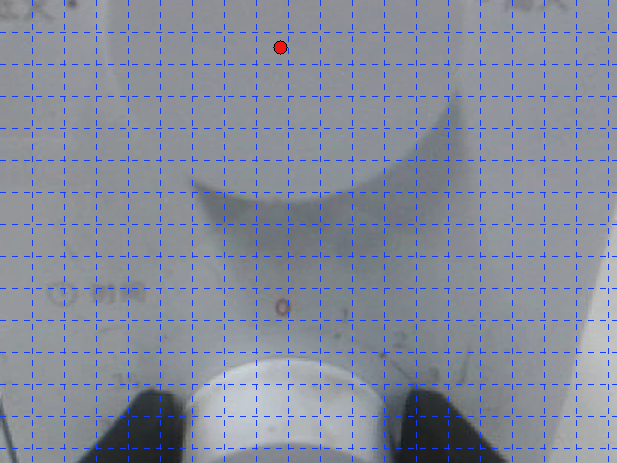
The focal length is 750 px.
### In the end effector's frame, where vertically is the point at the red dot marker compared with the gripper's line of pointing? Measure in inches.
Up: 2.5 in.

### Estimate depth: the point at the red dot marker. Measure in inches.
3.0 in.

